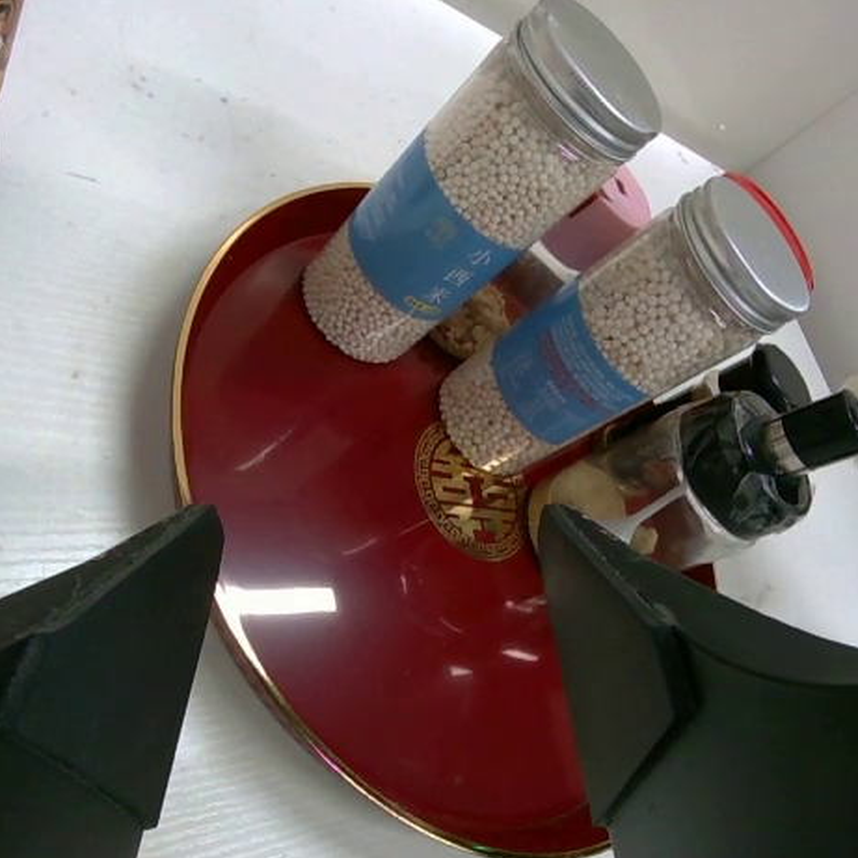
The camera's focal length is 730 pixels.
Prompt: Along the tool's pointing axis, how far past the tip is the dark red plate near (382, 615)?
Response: About 4.2 cm.

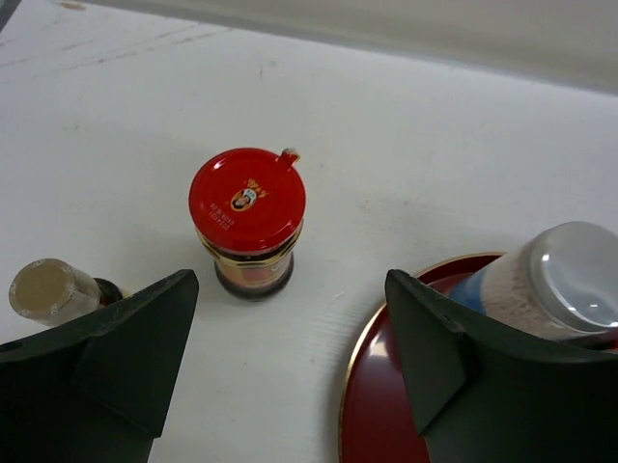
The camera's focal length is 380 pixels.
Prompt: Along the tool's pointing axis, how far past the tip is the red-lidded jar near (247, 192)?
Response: About 7.2 cm.

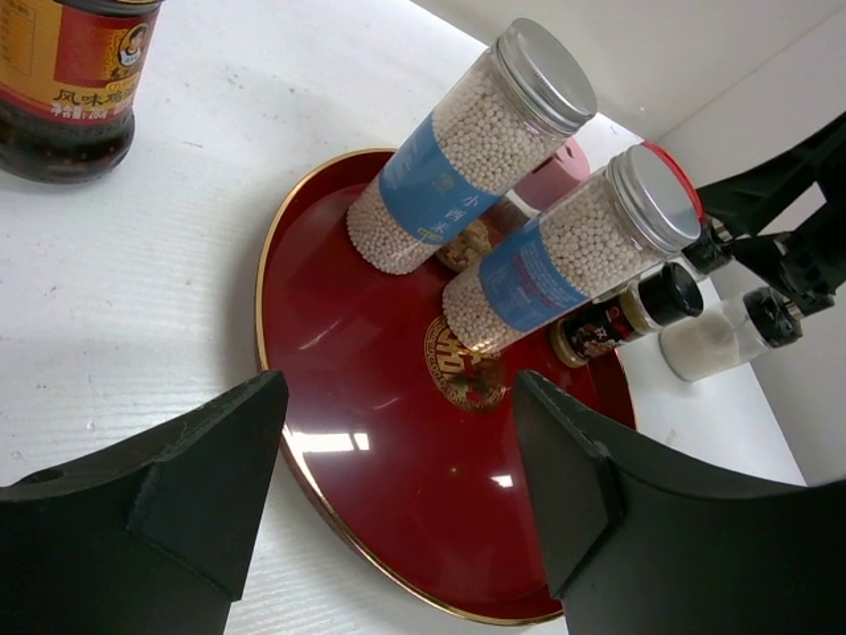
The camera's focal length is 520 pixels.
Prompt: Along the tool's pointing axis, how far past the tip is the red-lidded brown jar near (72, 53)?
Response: About 10.3 cm.

